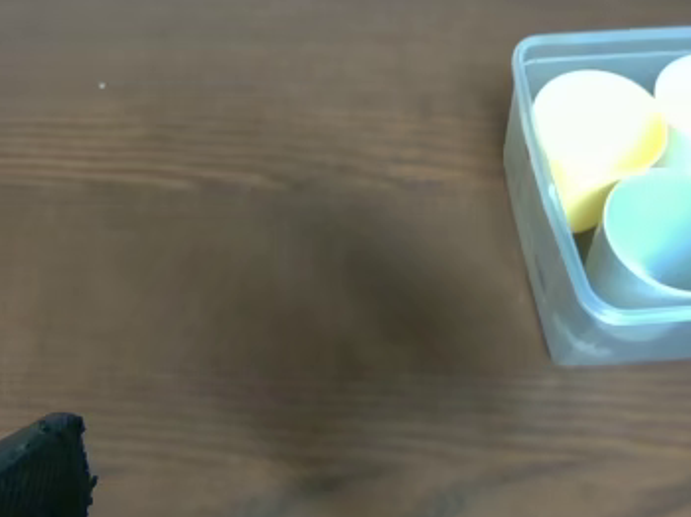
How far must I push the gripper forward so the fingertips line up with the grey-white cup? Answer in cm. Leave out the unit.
25.1
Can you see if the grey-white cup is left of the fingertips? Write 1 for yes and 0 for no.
0
